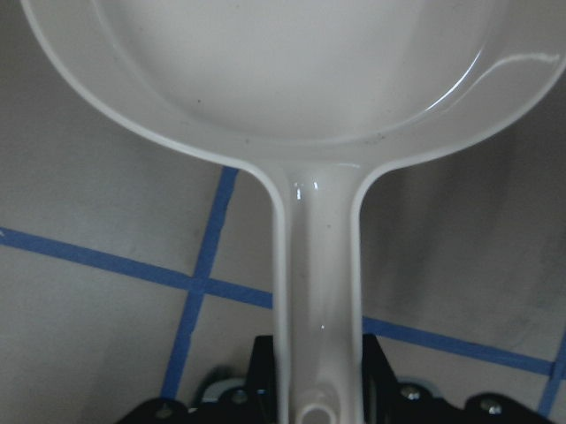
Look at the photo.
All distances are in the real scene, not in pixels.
Compute the norm of the vector from the spot at (79, 326) to the spot at (243, 151).
14.9 centimeters or so.

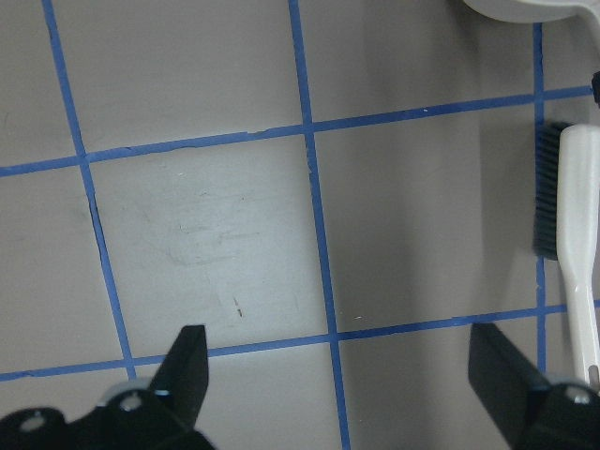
Compute the norm of the vector from the spot at (270, 243) to the spot at (172, 145).
14.6 centimeters or so.

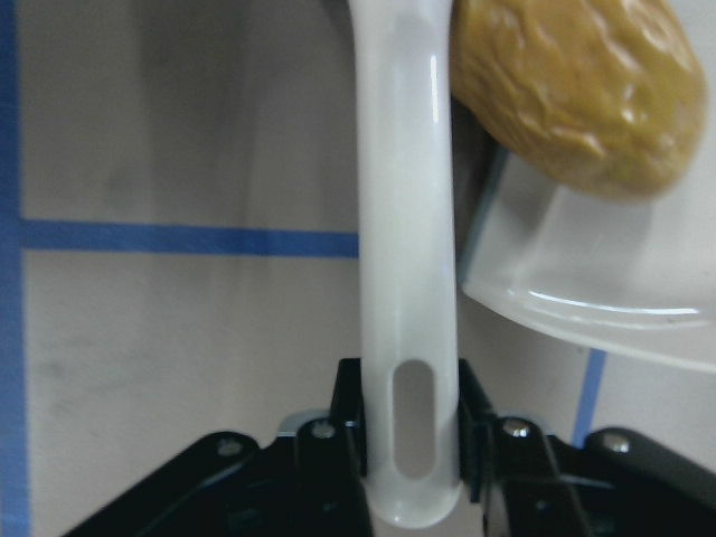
Compute the norm of the vector from the spot at (591, 134) to the spot at (126, 78).
14.3 centimeters or so.

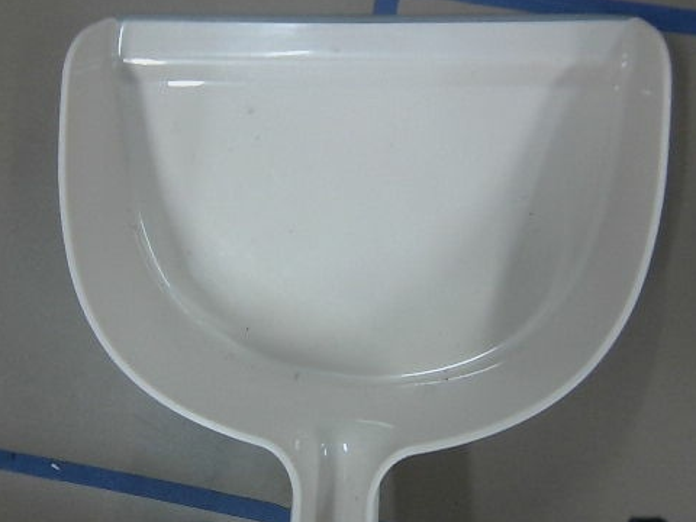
Compute the norm of the vector from the spot at (337, 235) to the spot at (208, 299).
6.4 centimeters or so.

